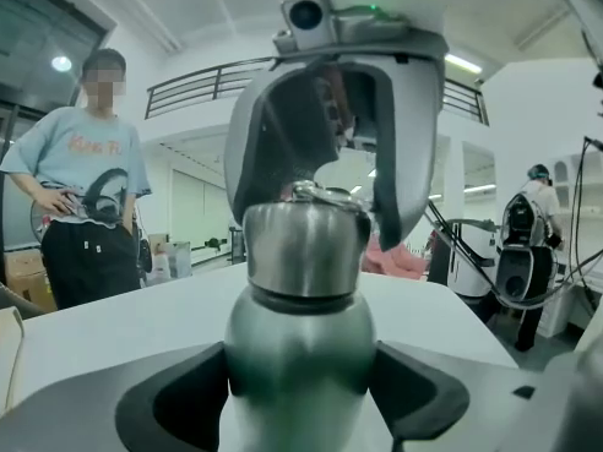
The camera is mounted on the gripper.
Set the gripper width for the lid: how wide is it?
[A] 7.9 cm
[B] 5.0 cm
B
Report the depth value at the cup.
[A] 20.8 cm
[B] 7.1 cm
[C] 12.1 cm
B
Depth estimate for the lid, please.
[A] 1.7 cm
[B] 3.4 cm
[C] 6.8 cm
C
